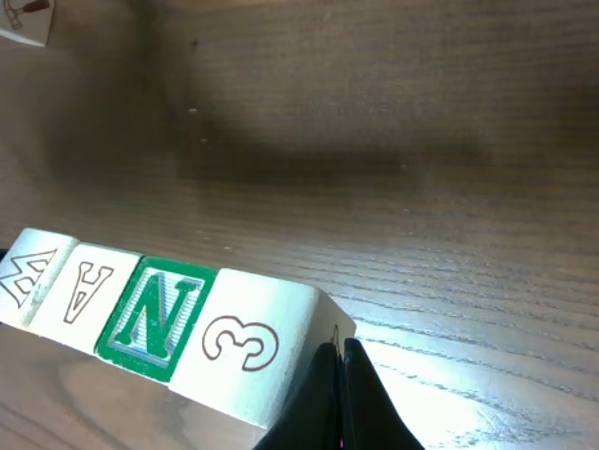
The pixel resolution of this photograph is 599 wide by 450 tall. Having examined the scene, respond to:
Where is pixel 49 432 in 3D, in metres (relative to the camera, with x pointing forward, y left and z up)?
(0.282, 0.162, -0.135)

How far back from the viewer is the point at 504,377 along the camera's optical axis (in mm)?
166

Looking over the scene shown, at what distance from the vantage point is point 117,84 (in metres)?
0.246

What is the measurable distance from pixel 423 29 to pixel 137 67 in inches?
6.22

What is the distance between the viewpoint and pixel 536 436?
162 mm

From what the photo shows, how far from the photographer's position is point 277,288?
100mm

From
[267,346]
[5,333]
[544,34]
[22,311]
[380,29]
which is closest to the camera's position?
[267,346]

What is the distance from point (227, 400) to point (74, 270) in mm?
66

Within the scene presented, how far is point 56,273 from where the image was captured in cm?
12.7

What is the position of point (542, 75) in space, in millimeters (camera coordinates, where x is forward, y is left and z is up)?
(157, -96, 59)

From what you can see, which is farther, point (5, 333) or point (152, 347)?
point (5, 333)

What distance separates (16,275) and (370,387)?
0.386 feet

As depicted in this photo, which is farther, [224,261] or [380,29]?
[224,261]

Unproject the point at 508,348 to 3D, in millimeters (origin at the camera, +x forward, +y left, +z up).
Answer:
(165, -86, -51)

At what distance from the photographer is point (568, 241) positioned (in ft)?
0.509

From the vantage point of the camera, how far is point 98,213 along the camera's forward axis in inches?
10.06

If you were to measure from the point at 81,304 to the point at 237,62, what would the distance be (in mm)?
145

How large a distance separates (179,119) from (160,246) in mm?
71

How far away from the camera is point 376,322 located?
0.188 m

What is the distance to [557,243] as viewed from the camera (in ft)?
0.514

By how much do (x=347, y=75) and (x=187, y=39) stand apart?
0.094 metres

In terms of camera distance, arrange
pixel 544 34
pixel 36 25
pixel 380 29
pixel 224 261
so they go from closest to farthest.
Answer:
pixel 544 34 < pixel 380 29 < pixel 224 261 < pixel 36 25

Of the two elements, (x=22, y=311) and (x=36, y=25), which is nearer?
(x=22, y=311)
